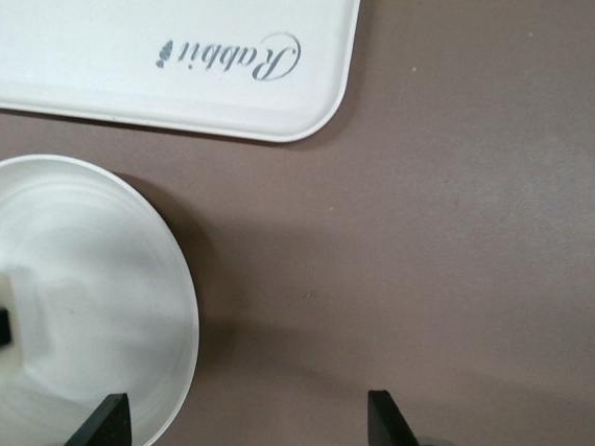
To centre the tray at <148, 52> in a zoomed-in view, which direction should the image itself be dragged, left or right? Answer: Right
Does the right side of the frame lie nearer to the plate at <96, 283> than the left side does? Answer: No
